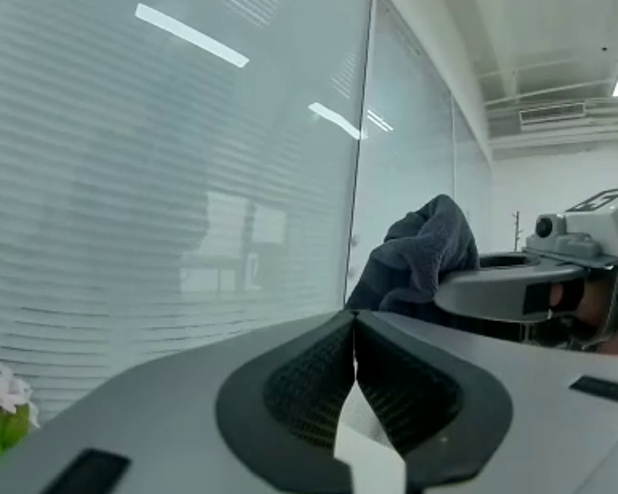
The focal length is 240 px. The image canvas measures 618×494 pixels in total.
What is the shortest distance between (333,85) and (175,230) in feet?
1.854

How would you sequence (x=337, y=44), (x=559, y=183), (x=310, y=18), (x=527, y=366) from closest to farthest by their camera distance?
1. (x=527, y=366)
2. (x=310, y=18)
3. (x=337, y=44)
4. (x=559, y=183)

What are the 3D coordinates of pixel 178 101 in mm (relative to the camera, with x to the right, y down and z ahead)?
(-250, -251, 379)

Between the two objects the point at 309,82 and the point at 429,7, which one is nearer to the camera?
the point at 309,82

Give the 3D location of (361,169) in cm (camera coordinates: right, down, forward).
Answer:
(16.3, -24.2, 71.8)

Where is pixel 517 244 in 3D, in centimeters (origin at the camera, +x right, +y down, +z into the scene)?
(249.9, 8.8, 232.7)

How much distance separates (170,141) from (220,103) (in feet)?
0.420

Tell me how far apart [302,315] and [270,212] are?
0.910 ft

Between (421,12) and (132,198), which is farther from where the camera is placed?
(421,12)

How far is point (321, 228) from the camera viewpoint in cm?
65.0

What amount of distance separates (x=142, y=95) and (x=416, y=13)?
1.522m

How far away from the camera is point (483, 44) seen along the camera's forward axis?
4.972 feet

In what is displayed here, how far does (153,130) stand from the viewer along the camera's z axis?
36.5 centimetres

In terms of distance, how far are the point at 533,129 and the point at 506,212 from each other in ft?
3.754

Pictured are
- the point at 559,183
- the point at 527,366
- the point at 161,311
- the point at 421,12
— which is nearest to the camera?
the point at 527,366

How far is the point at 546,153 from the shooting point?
2049 millimetres

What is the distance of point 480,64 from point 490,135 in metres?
0.959

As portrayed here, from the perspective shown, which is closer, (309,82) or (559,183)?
(309,82)

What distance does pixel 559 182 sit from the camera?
1.955m

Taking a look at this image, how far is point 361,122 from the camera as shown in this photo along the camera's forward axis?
0.701 meters

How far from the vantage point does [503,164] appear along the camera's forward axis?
246.6cm

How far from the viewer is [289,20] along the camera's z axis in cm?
47.4

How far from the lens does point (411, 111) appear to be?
924mm
